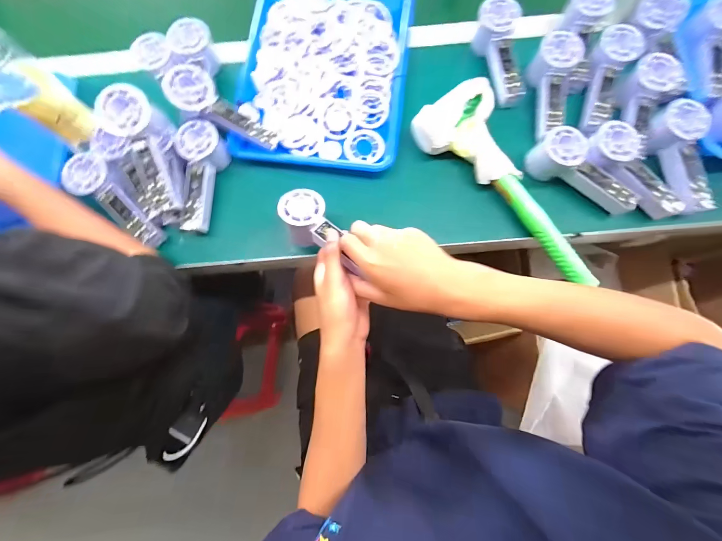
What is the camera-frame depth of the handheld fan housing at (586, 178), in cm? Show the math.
Edge pixels: (528, 151), (638, 201)
True span across the line of sight ≈ 17.3 cm
Span in the image = √((638 - 528)² + (201 - 151)²) = 121 px
Focal length ≈ 300 px
Depth = focal length · true span / span in the image = 300 · 17.3 / 121 = 42.9 cm
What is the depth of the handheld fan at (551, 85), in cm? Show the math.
Edge pixels: (568, 31), (536, 141)
True span across the line of sight ≈ 17.3 cm
Span in the image = √((568 - 536)² + (141 - 31)²) = 115 px
Depth = focal length · true span / span in the image = 300 · 17.3 / 115 = 45.1 cm
